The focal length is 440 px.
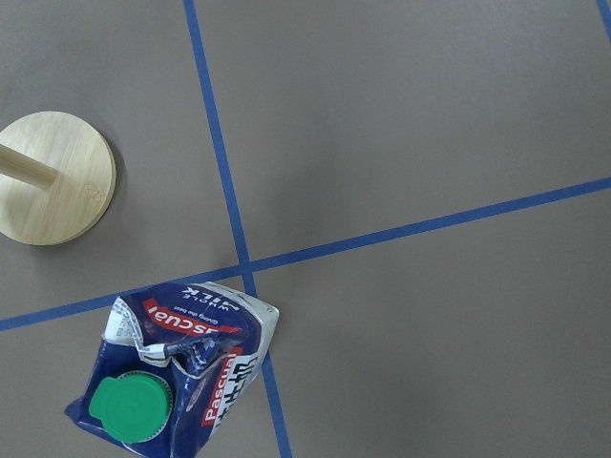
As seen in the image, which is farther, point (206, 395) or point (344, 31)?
point (344, 31)

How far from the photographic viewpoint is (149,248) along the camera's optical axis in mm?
414

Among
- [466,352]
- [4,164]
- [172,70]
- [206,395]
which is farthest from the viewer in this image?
[172,70]

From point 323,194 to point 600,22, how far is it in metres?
0.321

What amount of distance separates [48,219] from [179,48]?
0.674ft

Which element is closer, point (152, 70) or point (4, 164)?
point (4, 164)

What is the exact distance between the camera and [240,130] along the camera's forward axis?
42.6 centimetres

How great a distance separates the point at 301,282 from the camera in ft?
1.339

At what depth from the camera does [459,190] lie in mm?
415

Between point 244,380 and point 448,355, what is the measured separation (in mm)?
200

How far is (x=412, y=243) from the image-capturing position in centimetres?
41.0

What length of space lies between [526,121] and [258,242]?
27.9cm

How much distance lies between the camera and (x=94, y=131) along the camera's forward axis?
415 millimetres

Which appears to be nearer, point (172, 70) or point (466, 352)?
point (466, 352)

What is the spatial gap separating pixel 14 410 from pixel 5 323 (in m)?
0.079

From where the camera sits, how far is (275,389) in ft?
1.305

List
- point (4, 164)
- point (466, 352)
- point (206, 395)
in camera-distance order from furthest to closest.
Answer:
point (466, 352)
point (4, 164)
point (206, 395)

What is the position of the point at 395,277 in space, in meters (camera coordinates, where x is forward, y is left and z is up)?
(0.407, -0.082, -0.042)

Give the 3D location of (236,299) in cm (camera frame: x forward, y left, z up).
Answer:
(31.1, 4.9, -4.7)

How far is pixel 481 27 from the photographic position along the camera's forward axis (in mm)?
433

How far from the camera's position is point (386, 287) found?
15.99 inches

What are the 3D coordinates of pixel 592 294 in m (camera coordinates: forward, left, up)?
(0.402, -0.260, -0.057)

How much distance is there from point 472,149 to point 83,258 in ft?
1.242
